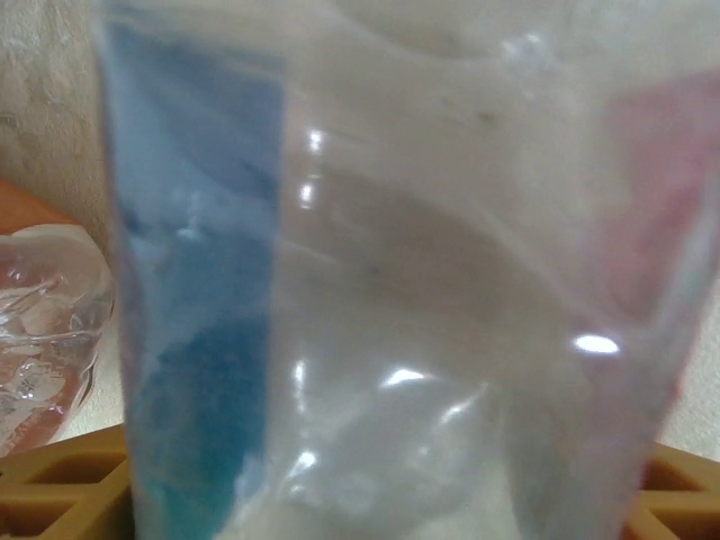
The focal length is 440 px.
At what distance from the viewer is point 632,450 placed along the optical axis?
77 mm

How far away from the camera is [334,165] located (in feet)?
0.280

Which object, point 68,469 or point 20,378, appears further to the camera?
point 20,378

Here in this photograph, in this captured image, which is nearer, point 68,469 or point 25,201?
point 68,469

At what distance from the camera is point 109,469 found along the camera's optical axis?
0.070 metres

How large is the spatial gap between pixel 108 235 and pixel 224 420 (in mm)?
57

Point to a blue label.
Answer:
[200, 281]

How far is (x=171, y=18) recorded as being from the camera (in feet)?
0.266

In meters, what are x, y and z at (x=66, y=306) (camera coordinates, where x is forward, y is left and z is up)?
(0.095, 0.063, -0.008)

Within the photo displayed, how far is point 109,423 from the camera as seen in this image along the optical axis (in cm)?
11.0

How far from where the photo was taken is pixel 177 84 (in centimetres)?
8.4

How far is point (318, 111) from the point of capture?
83 mm

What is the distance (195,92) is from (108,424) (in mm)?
84

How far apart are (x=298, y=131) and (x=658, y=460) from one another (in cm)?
8.3

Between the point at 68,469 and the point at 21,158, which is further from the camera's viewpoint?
the point at 21,158

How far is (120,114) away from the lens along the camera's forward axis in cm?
8.5

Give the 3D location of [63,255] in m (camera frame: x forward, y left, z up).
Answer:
(0.092, 0.062, 0.002)

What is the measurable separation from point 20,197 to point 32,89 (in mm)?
22
